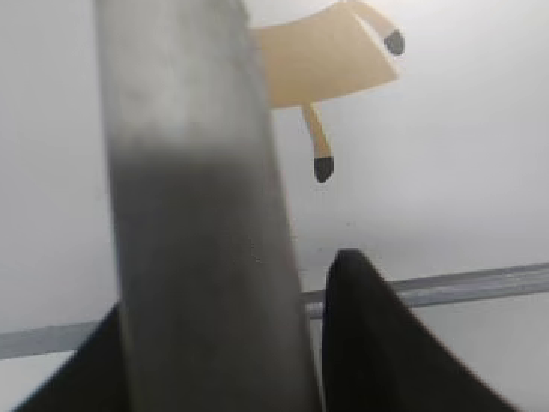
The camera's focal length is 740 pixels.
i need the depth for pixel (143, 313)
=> about 0.080 meters
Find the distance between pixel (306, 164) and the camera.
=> about 0.201 meters
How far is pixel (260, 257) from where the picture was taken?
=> about 0.081 meters
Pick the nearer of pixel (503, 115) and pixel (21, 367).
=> pixel (503, 115)
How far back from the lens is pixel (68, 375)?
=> about 0.085 meters
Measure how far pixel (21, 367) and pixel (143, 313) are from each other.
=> about 0.171 meters
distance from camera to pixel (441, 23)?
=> about 0.188 meters
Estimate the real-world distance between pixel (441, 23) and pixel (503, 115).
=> about 0.029 meters
